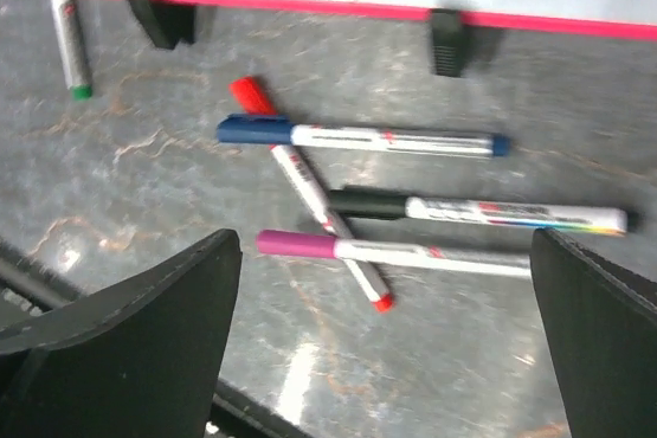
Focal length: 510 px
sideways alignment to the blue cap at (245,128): Left by 7.2 cm.
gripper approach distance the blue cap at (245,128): 10.2 cm.
